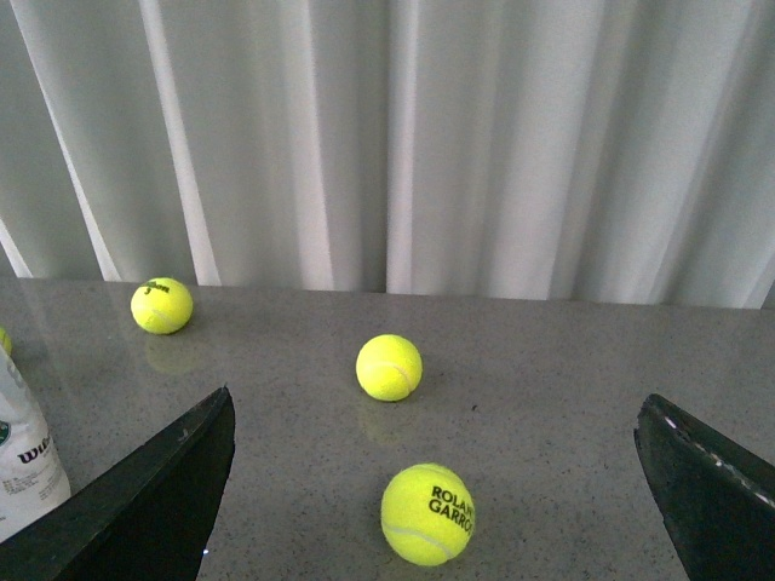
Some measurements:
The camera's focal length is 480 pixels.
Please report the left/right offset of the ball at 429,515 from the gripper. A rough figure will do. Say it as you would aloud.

Right by two centimetres

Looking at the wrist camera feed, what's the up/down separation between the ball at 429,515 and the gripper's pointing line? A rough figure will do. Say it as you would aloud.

Down by twenty-two centimetres

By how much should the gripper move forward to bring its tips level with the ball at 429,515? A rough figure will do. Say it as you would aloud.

Thirteen centimetres

